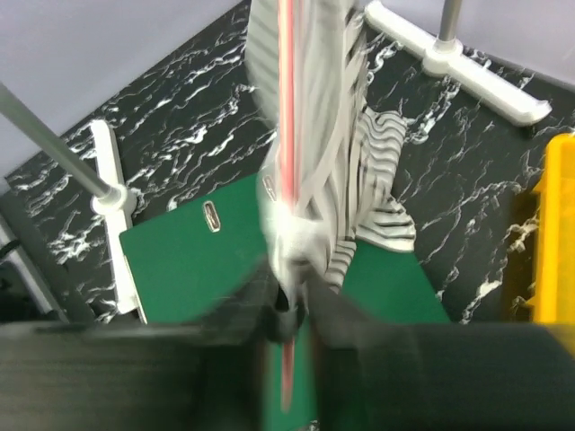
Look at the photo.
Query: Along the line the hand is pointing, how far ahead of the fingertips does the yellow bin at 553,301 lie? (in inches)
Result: 2.7 inches.
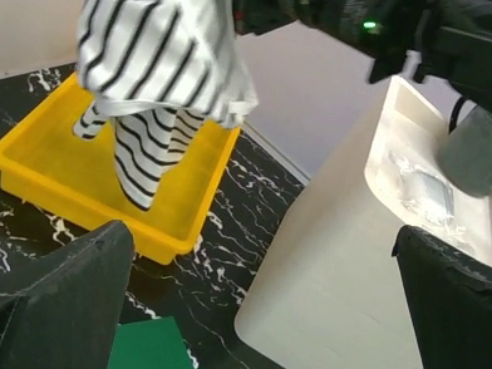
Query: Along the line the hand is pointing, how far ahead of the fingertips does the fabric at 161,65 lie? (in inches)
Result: 7.5 inches.
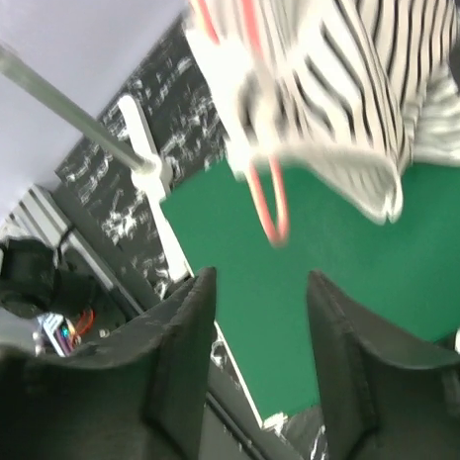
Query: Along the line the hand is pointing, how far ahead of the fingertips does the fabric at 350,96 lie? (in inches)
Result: 4.0 inches.
